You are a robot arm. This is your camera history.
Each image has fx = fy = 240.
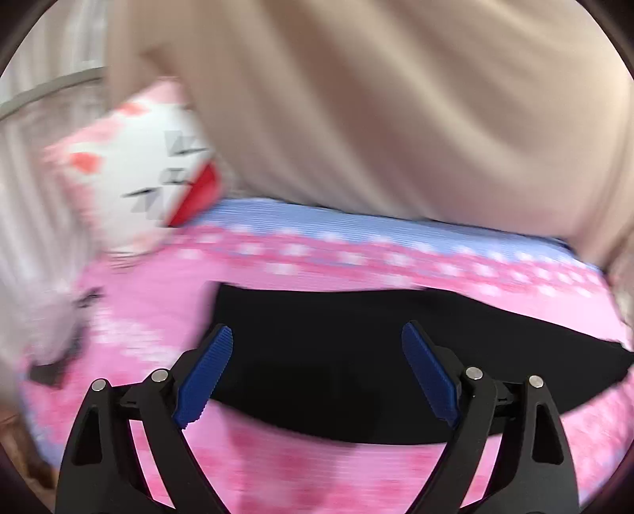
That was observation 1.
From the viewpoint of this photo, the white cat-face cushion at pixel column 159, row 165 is 38.0 cm away.
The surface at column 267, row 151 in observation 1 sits 46.7 cm from the camera.
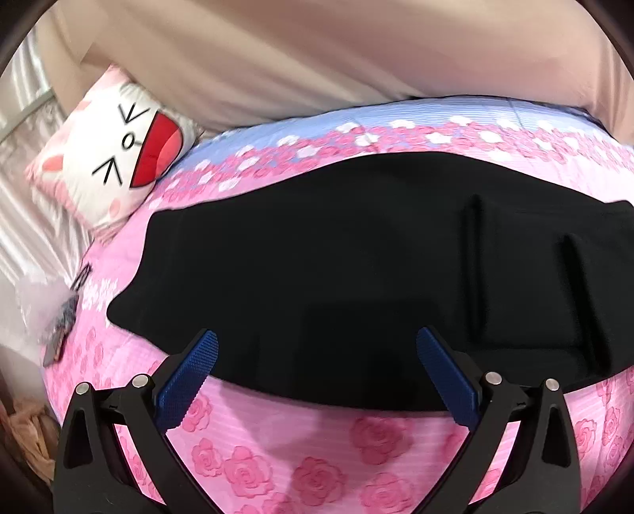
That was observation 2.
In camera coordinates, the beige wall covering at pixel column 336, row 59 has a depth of 29.8 cm.
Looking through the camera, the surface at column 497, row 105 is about 29.0 cm away.
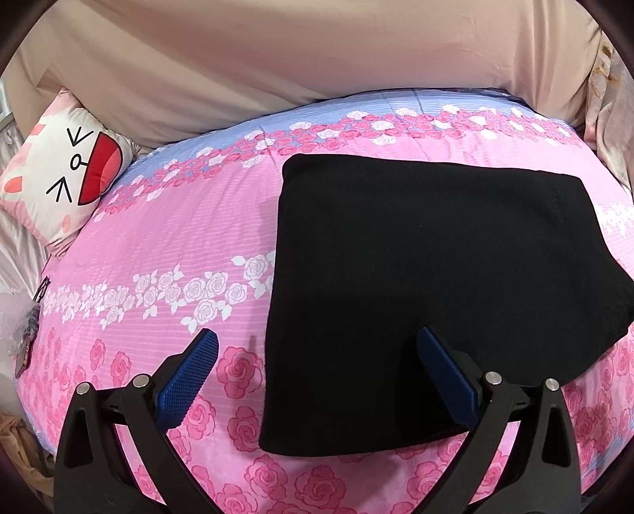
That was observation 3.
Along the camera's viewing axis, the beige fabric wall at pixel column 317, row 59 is 31.5 cm out.
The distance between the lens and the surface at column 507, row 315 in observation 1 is 30.9 cm.
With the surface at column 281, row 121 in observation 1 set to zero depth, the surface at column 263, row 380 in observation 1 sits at -15.6 cm.
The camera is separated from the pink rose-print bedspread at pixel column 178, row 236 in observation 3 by 25.9 cm.
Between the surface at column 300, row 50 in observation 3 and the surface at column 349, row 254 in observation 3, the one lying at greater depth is the surface at column 300, row 50 in observation 3.
